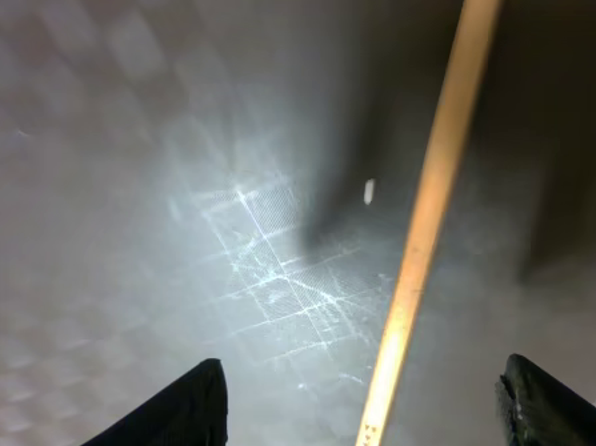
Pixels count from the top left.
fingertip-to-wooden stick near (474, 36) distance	82 millimetres
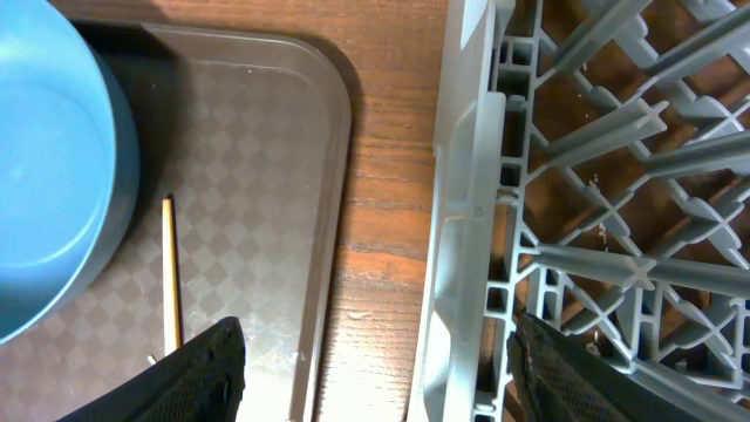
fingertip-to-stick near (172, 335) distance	182 millimetres
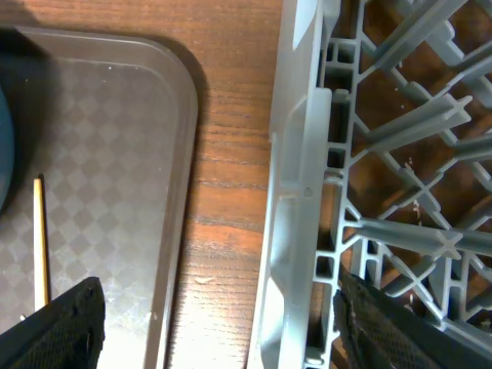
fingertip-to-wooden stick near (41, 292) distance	182 millimetres
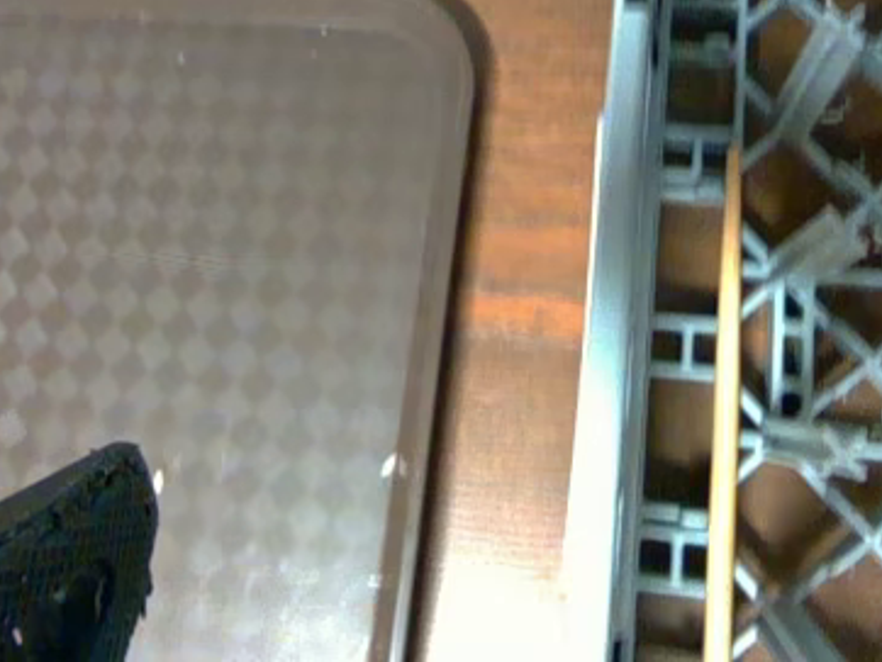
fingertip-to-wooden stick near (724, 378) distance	172 millimetres
